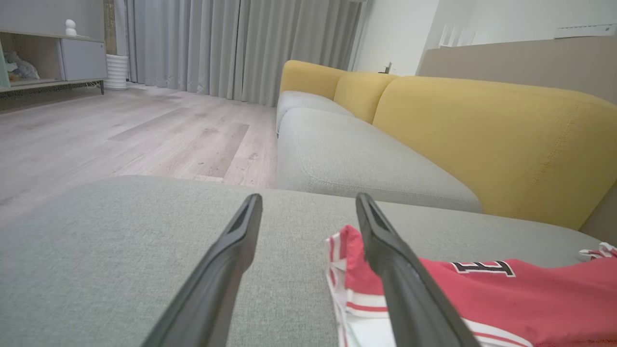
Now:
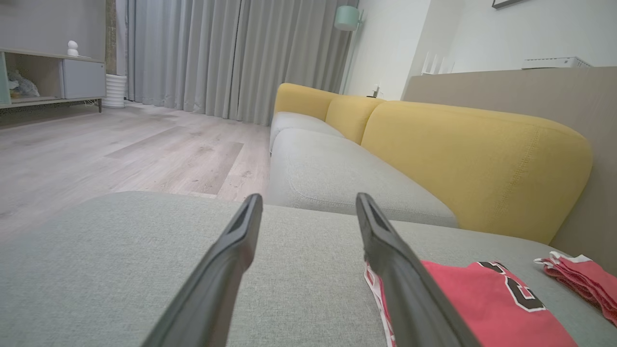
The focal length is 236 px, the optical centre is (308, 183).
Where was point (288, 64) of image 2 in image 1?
[293, 40]
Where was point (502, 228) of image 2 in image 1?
[531, 214]
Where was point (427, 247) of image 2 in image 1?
[462, 237]
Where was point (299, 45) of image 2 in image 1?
[305, 19]
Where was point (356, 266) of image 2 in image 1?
hidden
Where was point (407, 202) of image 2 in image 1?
[428, 185]
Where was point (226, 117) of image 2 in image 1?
[231, 98]
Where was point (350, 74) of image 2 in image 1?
[360, 50]
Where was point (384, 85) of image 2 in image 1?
[397, 60]
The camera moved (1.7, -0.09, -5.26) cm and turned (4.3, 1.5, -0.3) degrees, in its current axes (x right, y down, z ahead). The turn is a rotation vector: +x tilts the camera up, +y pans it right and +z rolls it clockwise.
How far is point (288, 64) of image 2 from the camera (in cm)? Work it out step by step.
In image 1: (293, 40)
Lens distortion: small
Corrected for the turn = (293, 40) rotated by (-4.3, -1.5, 0.3) degrees = (288, 63)
Shift in y = 63 - 64 = -1 px, too small to triangulate
Depth by eye: about 335.6 cm
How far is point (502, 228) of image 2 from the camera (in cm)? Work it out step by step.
In image 1: (531, 214)
Lens distortion: too large to triangulate
Depth by eye: about 68.0 cm
